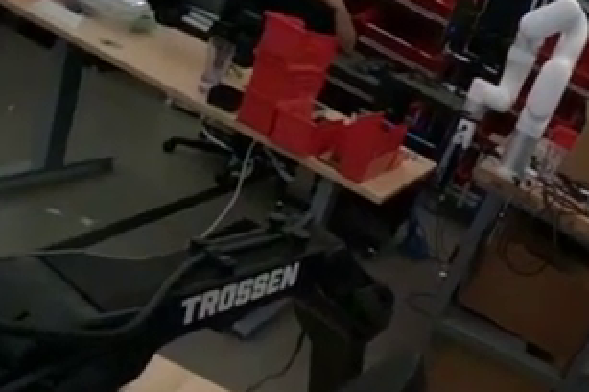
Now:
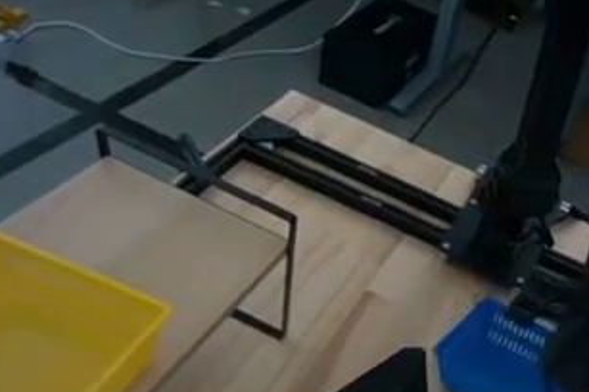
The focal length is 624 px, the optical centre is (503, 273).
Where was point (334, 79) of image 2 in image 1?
hidden
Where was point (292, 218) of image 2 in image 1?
out of view
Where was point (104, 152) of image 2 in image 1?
out of view
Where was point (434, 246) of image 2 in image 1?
out of view
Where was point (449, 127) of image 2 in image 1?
[294, 354]
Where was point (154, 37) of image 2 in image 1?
out of view
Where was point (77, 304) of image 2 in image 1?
out of view
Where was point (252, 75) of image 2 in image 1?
hidden
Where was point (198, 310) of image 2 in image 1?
out of view
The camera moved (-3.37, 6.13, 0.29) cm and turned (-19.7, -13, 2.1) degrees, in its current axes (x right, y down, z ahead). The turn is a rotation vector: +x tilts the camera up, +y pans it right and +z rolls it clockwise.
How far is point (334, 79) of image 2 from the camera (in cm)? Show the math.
In image 1: hidden, so can't triangulate
Depth by eye ≈ 250.5 cm
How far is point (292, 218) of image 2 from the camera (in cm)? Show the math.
In image 1: out of view, so can't triangulate
Depth by eye ≈ 56.0 cm
